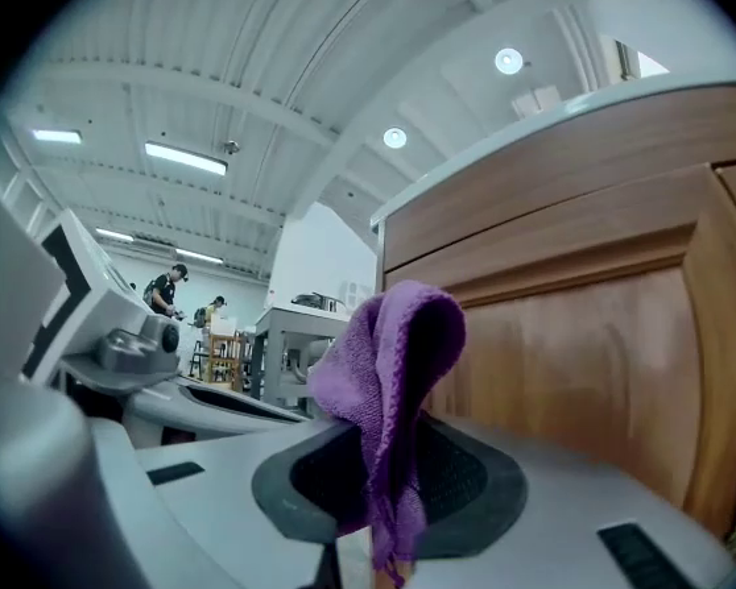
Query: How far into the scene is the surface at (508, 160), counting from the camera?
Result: Approximately 12 cm.
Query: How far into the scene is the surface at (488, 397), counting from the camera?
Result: Approximately 10 cm.
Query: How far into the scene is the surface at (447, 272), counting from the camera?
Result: Approximately 15 cm.
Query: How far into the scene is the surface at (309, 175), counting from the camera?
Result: Approximately 259 cm.
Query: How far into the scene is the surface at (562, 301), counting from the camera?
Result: Approximately 8 cm.
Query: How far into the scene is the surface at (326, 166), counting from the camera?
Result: Approximately 222 cm.
